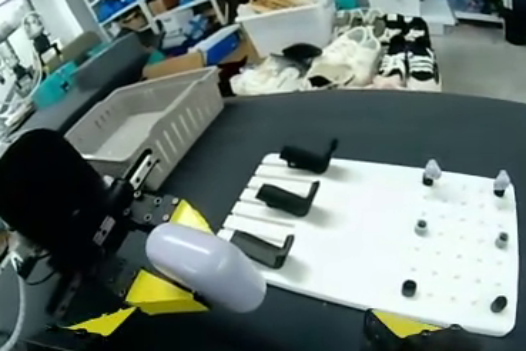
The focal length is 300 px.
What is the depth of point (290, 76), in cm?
94.7
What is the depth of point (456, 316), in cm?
18.1
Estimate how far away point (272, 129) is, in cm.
43.4
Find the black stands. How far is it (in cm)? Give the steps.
Position in the image: (284, 197)
Endpoints: (261, 202), (313, 199)
Apparent size = √((313 - 261)² + (202 - 199)²) = 52 px
Real size ≈ 5.3 cm
Distance = focal length · real size / apparent size = 300 · 5.3 / 52 = 30.6 cm
